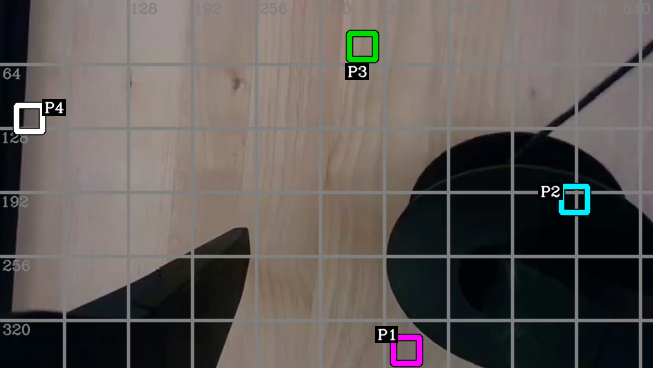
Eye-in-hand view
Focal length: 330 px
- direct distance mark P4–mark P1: 27.3 cm.
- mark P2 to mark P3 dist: 10.3 cm.
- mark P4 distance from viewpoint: 22.1 cm.
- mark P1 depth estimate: 14.6 cm.
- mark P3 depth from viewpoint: 15.0 cm.
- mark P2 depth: 9.2 cm.
